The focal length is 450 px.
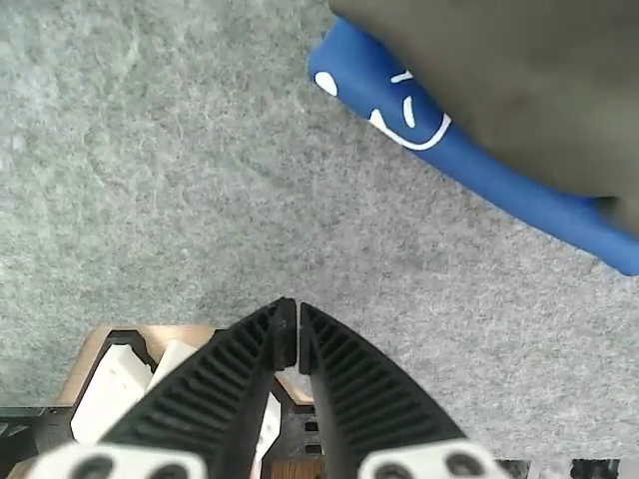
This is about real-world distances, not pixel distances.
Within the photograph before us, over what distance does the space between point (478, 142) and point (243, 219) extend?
0.12m

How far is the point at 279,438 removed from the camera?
0.27 m

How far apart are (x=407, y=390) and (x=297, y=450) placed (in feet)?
0.67

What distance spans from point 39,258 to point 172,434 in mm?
184

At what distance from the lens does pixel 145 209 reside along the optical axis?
0.701 ft

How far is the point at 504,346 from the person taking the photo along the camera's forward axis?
25.0 centimetres

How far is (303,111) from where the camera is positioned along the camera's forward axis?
0.20 meters

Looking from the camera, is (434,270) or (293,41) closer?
(293,41)

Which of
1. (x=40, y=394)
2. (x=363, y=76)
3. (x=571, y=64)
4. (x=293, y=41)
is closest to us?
(x=571, y=64)

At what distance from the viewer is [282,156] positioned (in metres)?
0.21

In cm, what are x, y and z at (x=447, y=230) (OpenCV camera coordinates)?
(5.9, -0.5, 22.2)

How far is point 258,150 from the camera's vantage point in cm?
20.4

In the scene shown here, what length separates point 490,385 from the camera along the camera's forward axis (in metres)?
0.26

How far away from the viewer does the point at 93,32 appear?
0.18m

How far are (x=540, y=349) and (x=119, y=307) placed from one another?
0.748 ft

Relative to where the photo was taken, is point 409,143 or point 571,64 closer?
point 571,64

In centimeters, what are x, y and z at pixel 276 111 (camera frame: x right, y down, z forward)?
(-2.3, -5.7, 19.8)
